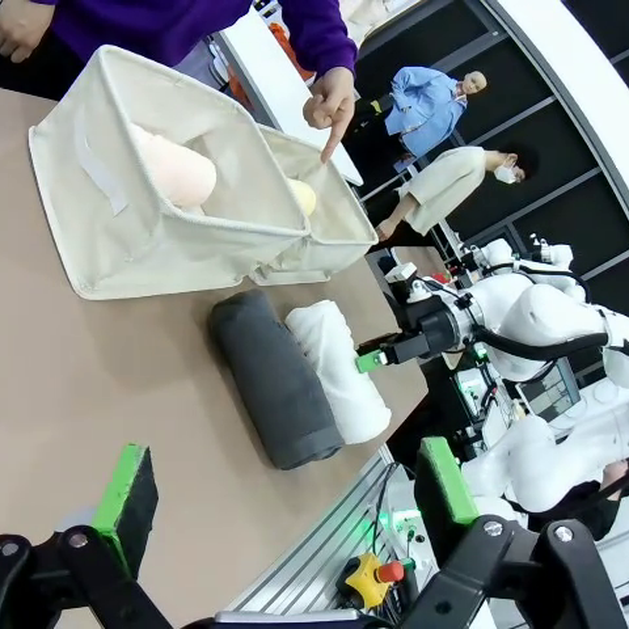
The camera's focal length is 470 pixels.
What's the dark grey towel's width?
83 millimetres
What's the physical length of the dark grey towel?
200 millimetres
